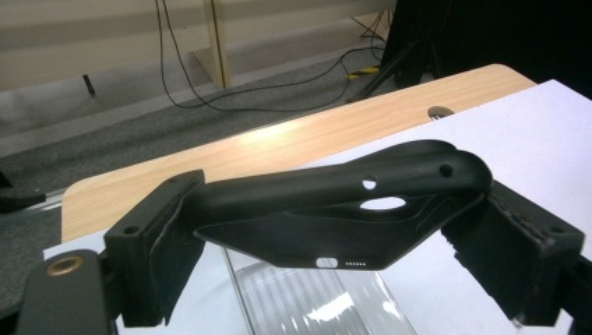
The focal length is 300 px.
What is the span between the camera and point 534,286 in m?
0.07

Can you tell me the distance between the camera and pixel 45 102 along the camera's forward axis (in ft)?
4.93

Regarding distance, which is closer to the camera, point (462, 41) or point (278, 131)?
point (278, 131)

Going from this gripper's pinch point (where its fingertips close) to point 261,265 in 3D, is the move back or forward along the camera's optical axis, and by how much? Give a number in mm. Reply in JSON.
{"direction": "forward", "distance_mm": 180}

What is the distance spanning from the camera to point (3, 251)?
1.04 meters

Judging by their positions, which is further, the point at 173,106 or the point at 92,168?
the point at 173,106

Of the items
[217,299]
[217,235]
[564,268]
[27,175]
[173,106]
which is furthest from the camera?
[173,106]

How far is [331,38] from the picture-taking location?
2.06m

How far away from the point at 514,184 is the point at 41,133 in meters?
1.77

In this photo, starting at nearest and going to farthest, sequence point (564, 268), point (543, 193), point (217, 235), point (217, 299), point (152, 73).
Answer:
point (564, 268)
point (217, 235)
point (217, 299)
point (543, 193)
point (152, 73)

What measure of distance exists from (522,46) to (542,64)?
98 mm

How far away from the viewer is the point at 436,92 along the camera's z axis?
540mm

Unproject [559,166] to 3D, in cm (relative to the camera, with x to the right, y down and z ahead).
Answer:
(35.7, -0.1, 40.9)

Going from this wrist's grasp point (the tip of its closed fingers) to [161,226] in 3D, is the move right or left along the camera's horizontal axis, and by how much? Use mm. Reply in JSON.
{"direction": "left", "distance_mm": 42}

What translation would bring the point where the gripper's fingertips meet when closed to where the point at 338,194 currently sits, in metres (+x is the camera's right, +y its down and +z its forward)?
(0.001, -0.001, -0.038)

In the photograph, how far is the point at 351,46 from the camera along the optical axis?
6.626 ft

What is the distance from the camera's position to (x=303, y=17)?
1.54m

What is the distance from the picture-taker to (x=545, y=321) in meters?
0.07

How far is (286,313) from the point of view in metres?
0.27

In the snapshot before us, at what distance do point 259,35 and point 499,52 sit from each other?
3.420 ft

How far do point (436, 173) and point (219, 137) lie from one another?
1414mm

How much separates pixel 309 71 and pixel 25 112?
146.3cm

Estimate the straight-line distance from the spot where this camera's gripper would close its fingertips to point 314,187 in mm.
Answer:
38

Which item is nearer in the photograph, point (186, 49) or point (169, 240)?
point (169, 240)

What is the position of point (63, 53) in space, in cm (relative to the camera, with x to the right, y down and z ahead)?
(-87.1, -42.5, 112.2)

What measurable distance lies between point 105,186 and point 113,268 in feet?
1.20

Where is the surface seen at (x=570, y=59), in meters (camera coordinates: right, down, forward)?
(0.850, -0.336, 0.936)
